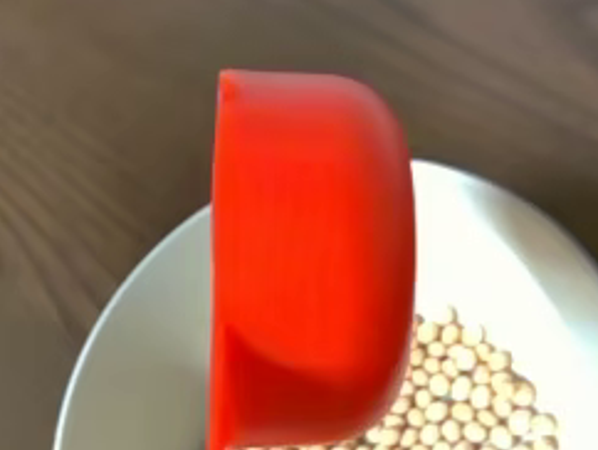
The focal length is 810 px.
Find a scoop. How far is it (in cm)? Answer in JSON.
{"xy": [310, 201], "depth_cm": 9.7}
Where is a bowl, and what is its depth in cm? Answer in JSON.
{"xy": [502, 265], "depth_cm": 22.5}
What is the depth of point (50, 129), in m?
0.479
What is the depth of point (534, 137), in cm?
32.7
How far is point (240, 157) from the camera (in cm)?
9.9
